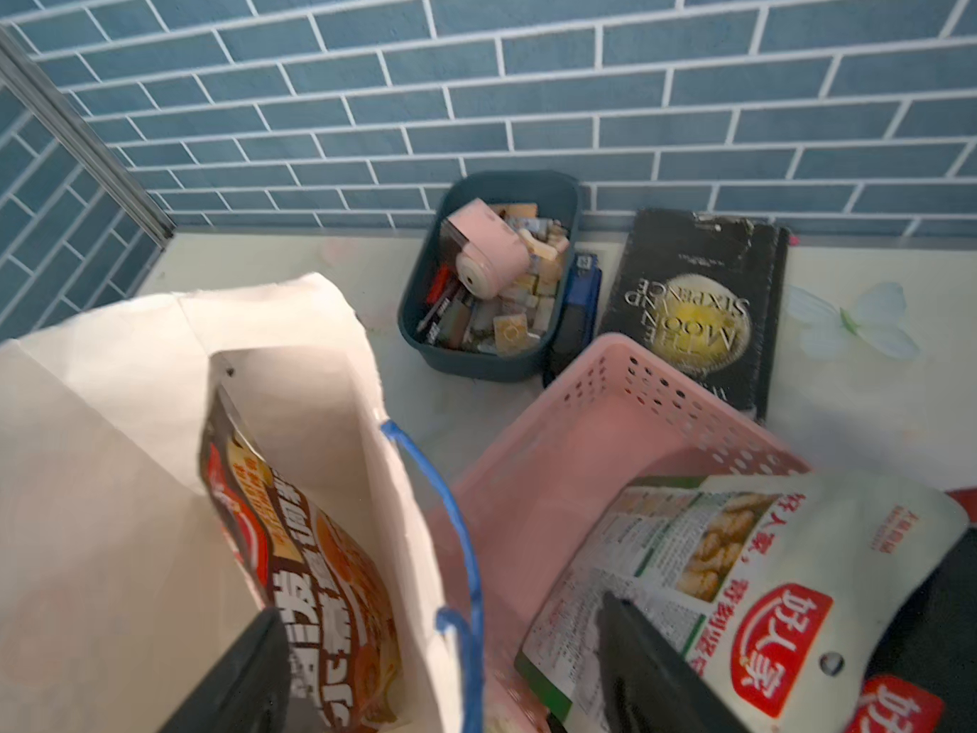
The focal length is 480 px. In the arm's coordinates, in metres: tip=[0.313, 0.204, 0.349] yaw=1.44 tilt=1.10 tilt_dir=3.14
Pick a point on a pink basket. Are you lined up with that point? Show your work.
Pink basket: at (614, 425)
Spot straight below the gripper: (537, 688)
Gap right in the image ≈ 0.091 m
Gap up in the image ≈ 0.198 m
Image right, in the arm's axes = (cos(yaw), sin(yaw)) = (cos(1.44), sin(1.44)) = (0.130, 0.991)
Image up, in the arm's axes = (-sin(yaw), cos(yaw)) = (-0.991, 0.130)
Move = gap right × image right + gap up × image up = 0.091 × (0.130, 0.991) + 0.198 × (-0.991, 0.130) = (-0.184, 0.116) m
Goal = tip + move = (0.313, 0.204) + (-0.184, 0.116) = (0.129, 0.320) m
Distance to move = √((-0.184)² + 0.116²) = 0.218 m
Lined up (within 0.02 m)? 0.218 ≥ 0.02, so no
